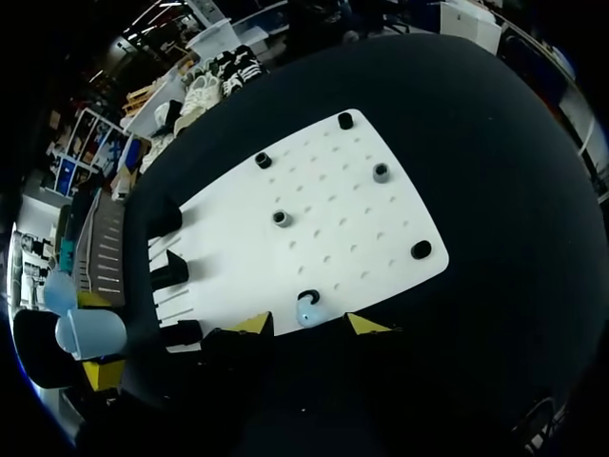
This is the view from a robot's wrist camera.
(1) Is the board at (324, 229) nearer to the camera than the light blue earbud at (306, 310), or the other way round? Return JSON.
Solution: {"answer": "light blue earbud"}
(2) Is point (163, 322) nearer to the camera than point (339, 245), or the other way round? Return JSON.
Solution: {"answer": "point (339, 245)"}
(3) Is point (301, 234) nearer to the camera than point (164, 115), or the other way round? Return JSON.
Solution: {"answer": "point (301, 234)"}
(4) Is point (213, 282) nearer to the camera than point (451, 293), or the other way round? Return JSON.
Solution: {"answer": "point (451, 293)"}
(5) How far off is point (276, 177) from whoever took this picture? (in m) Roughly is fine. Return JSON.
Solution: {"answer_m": 0.16}
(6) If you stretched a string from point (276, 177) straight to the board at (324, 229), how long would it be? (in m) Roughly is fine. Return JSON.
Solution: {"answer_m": 0.06}
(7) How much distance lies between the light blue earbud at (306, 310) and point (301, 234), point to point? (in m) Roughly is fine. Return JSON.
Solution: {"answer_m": 0.06}
